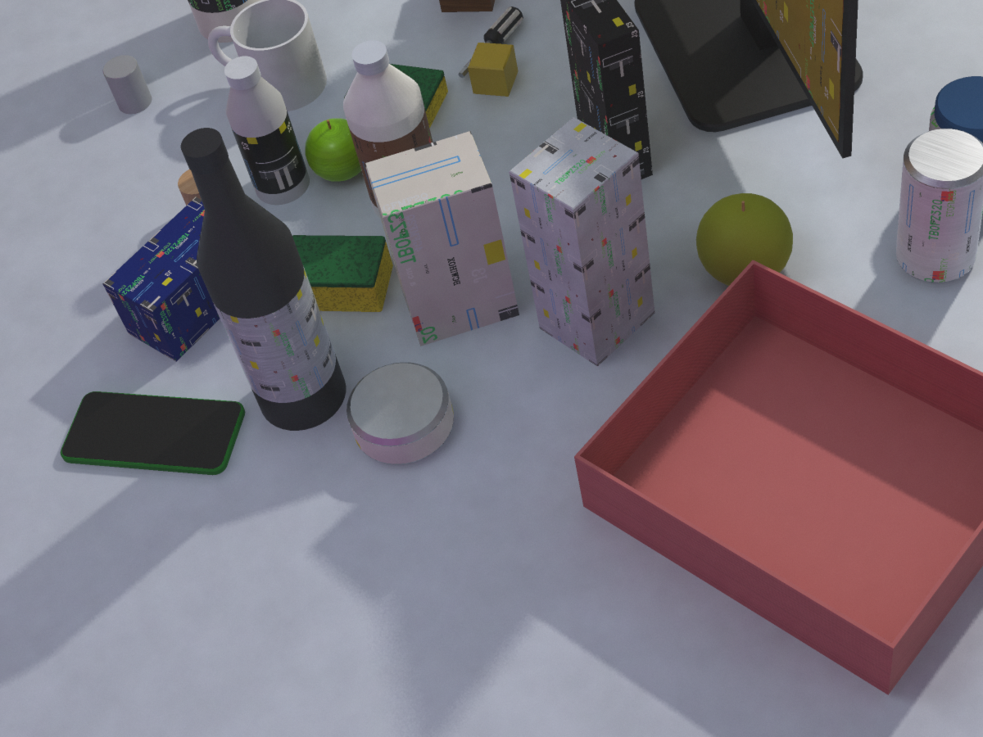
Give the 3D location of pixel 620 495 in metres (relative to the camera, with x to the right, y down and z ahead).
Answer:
(0.097, 0.095, 1.187)

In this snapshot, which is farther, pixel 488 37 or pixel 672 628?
pixel 488 37

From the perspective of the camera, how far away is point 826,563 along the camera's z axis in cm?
118.2

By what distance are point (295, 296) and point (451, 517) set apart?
21.4 cm

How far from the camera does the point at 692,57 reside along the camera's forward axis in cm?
153.1

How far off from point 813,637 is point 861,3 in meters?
0.709

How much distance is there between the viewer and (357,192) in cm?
150.1

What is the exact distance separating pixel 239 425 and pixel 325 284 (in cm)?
14.5

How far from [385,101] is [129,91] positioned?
36.3cm

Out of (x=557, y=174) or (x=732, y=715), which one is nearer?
(x=732, y=715)

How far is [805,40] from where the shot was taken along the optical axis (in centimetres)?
133.1

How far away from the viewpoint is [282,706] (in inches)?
46.46

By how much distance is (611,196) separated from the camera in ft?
3.970

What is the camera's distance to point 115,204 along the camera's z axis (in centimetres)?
154.0

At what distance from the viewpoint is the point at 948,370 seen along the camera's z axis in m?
1.208

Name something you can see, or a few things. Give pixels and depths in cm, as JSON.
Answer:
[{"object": "box", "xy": [585, 239], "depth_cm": 121.4}, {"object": "cube", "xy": [493, 69], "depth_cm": 152.5}]

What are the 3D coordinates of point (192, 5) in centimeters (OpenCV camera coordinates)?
(-31.1, -37.7, 164.3)

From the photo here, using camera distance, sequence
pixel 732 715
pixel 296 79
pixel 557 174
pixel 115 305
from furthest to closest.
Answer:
pixel 296 79, pixel 115 305, pixel 557 174, pixel 732 715
